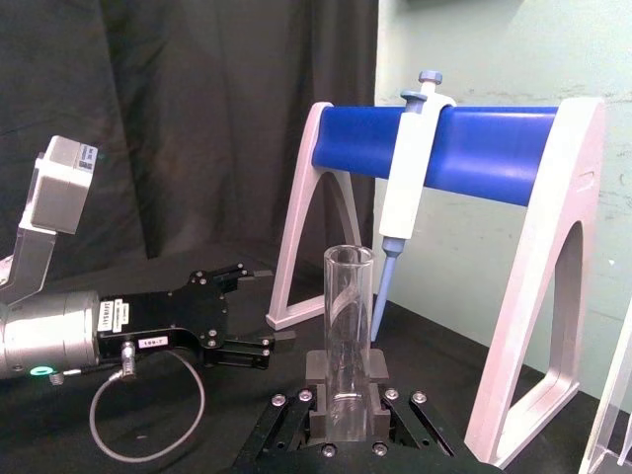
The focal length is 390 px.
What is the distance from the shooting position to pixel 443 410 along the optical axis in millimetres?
369

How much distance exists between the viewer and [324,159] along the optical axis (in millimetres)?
445

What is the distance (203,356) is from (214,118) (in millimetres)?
532

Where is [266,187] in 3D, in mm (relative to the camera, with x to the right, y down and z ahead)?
(-102, -106, 811)

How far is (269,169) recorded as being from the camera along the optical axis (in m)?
0.799

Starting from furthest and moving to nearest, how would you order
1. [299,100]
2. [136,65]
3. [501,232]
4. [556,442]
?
[299,100], [501,232], [136,65], [556,442]

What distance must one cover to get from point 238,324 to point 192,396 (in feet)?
0.439

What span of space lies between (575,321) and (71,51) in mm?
698

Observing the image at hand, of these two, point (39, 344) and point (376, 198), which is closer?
point (39, 344)

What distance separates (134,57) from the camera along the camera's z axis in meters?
0.610

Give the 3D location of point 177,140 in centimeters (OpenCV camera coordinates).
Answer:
(-24.7, -17.4, 69.5)

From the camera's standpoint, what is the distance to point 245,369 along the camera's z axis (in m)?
0.420

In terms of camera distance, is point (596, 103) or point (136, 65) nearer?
point (596, 103)

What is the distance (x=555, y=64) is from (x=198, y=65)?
57.7 centimetres

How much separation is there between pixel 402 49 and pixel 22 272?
76.4cm

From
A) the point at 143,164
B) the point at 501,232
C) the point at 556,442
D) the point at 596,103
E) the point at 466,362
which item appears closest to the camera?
the point at 596,103

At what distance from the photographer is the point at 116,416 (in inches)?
13.96

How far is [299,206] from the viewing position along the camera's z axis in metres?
0.471

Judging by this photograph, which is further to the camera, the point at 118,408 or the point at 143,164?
the point at 143,164

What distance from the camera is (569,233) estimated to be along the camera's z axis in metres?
0.287

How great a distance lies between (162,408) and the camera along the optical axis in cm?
36.5

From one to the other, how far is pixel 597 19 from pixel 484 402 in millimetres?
567

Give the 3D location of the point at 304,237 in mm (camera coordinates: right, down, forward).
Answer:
(-24, -1, 882)
